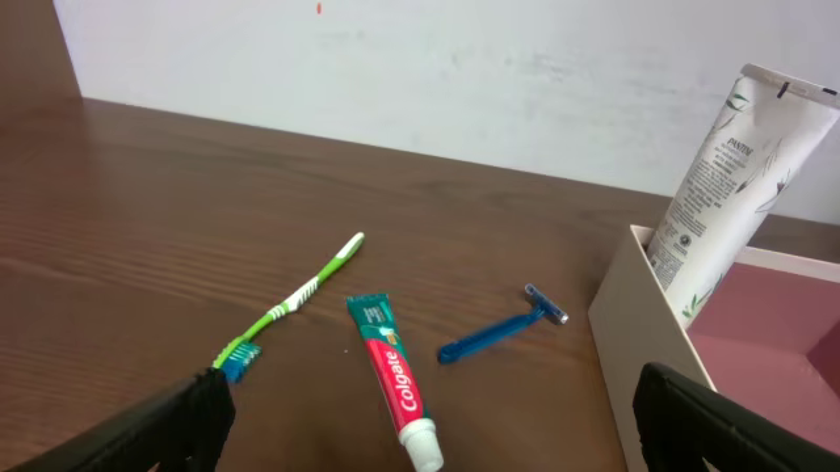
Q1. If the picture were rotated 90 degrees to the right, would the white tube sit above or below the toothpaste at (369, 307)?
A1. below

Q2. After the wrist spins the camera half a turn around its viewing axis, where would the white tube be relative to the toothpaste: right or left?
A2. left

